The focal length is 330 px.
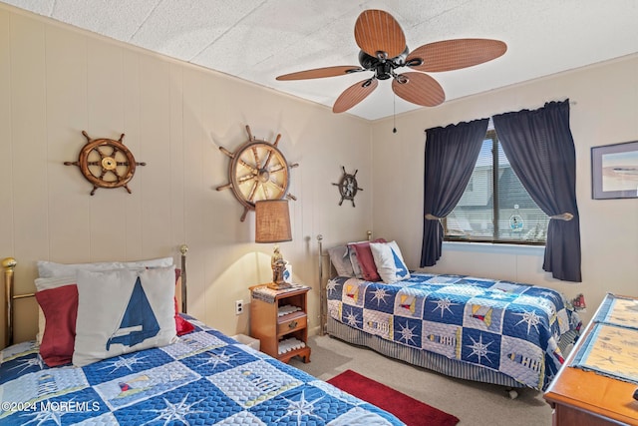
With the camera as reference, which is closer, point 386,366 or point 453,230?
point 386,366

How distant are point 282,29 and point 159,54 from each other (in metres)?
1.02

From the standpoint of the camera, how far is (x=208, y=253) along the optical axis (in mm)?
2791

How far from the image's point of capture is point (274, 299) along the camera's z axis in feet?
9.14

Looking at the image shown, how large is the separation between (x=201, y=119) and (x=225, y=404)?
7.35ft

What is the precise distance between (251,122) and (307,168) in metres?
0.81

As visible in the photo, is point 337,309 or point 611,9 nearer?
point 611,9

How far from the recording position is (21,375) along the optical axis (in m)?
1.49

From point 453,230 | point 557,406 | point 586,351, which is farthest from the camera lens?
point 453,230

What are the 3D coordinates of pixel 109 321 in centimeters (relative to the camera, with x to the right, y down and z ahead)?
(-107, 55, 168)

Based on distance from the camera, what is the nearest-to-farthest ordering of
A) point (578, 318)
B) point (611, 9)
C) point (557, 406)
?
1. point (557, 406)
2. point (611, 9)
3. point (578, 318)

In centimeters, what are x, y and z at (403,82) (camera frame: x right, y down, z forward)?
(54, -84, 213)

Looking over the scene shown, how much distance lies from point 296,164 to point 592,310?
119 inches

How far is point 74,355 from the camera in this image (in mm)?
1586

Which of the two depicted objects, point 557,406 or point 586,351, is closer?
point 557,406

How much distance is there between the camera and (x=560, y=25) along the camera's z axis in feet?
7.22

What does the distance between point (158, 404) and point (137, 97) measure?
6.87 ft

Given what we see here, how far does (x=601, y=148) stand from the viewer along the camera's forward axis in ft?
9.27

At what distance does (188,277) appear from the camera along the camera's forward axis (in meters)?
2.66

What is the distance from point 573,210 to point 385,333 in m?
2.02

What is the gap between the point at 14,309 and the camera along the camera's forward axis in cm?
192

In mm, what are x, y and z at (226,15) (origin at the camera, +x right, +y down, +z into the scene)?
(-573, -1226, 2045)

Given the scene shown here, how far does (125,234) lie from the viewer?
2.35m
